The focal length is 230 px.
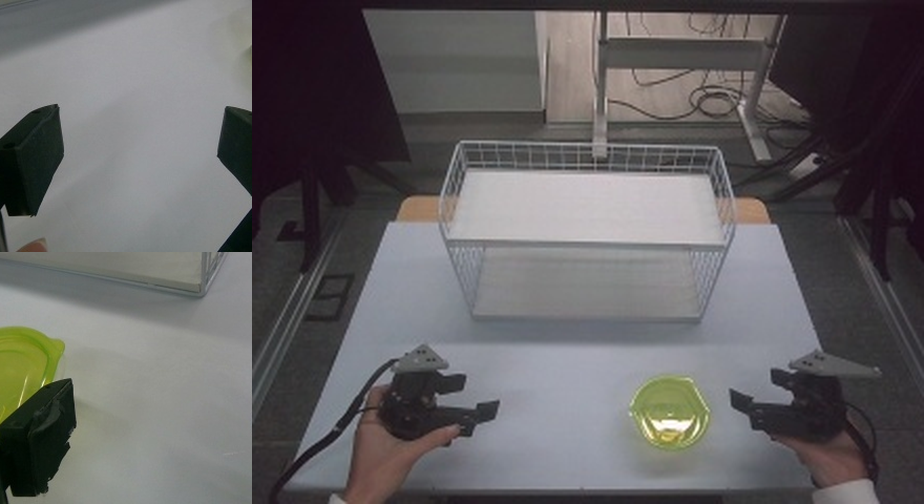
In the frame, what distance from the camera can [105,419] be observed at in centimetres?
19.4

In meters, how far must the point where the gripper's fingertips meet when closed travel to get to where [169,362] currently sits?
0.100

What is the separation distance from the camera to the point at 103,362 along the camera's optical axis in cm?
22.5

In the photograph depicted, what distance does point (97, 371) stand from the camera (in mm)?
222

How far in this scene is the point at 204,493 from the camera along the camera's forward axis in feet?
0.487

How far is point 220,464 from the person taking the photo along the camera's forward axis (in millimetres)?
154

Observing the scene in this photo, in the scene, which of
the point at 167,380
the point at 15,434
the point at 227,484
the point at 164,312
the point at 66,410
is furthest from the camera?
the point at 164,312

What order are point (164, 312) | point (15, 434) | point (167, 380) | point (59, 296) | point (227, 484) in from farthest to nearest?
point (59, 296)
point (164, 312)
point (167, 380)
point (227, 484)
point (15, 434)

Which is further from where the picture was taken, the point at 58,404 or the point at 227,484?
the point at 227,484

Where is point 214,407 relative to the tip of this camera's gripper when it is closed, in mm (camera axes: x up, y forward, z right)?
(-17, 65, 52)

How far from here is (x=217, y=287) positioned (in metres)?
0.240

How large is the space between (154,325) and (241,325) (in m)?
0.084

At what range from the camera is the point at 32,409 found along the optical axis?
0.250 ft

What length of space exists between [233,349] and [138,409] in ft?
0.332

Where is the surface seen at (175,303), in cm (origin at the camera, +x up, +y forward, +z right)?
(8.1, 24.3, 5.4)

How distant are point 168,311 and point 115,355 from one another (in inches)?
2.96

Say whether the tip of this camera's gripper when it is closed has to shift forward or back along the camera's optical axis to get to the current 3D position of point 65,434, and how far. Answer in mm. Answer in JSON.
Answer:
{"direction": "back", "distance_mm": 24}

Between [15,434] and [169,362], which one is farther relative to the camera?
[169,362]

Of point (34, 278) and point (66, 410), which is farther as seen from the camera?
point (34, 278)

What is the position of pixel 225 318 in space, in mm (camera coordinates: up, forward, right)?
(59, 217, 98)

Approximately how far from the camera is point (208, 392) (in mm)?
184

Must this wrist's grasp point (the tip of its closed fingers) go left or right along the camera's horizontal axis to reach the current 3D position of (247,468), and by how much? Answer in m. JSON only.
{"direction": "right", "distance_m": 0.065}

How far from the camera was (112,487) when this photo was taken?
165mm

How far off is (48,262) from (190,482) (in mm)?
322

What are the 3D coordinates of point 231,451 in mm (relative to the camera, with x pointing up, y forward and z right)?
(-52, 157, 75)

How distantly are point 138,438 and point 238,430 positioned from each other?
0.076m

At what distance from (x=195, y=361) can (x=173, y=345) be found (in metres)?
0.028
